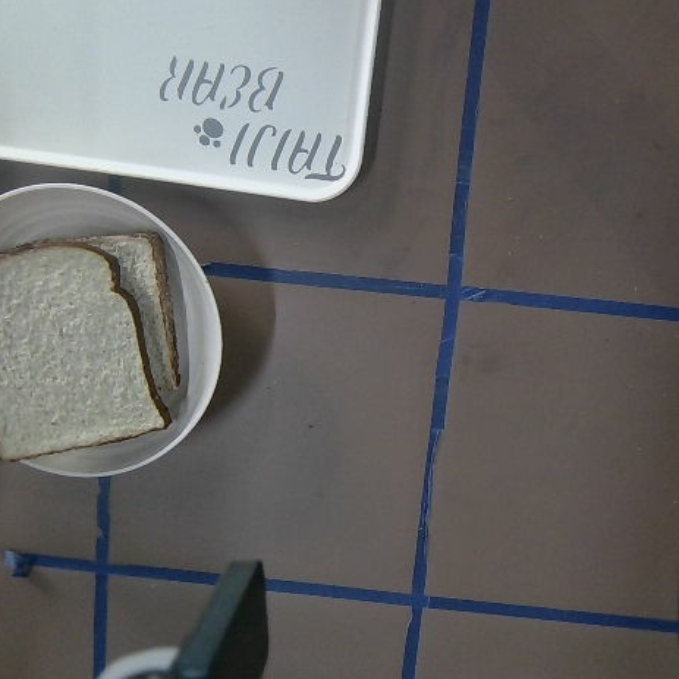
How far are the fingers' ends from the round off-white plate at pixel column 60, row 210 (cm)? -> 40.5 centimetres
